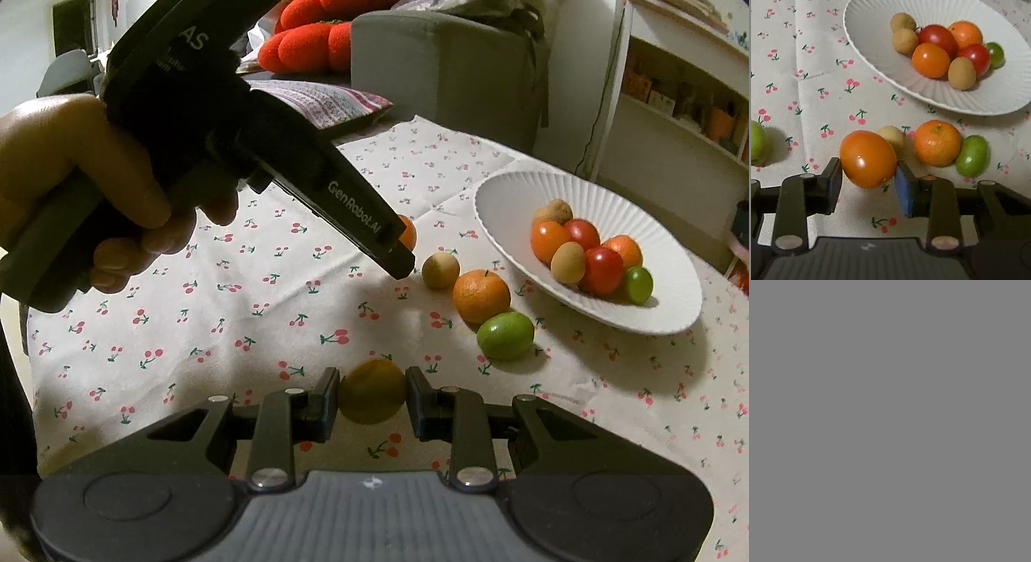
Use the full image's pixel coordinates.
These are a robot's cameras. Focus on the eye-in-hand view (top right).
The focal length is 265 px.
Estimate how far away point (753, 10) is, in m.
0.298
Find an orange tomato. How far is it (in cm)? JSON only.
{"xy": [867, 159], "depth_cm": 13.7}
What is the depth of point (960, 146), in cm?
19.3
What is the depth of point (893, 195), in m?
0.185
